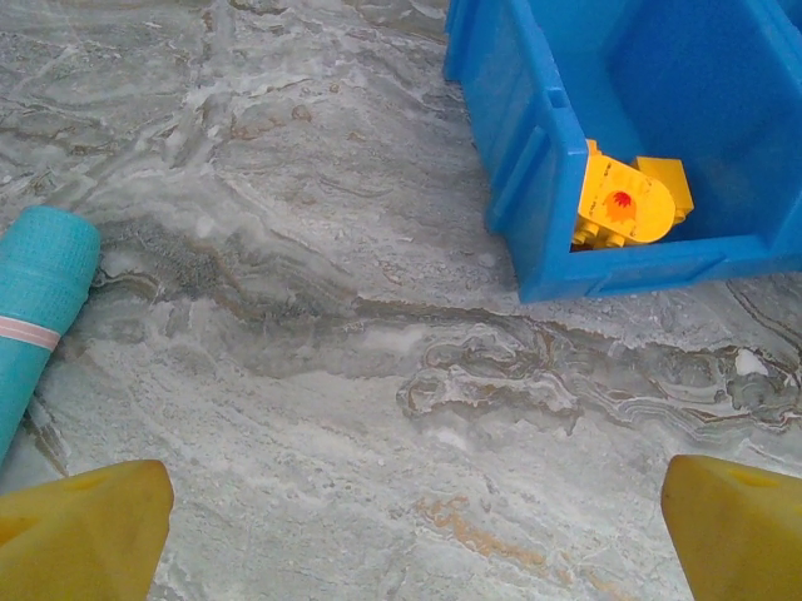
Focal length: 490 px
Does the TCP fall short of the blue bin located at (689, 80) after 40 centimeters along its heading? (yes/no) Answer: No
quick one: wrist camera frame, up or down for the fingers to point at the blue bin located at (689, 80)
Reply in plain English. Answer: Per the wrist feed, pointing the jaws at the blue bin located at (689, 80) needs a move up.
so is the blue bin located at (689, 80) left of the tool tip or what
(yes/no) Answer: No
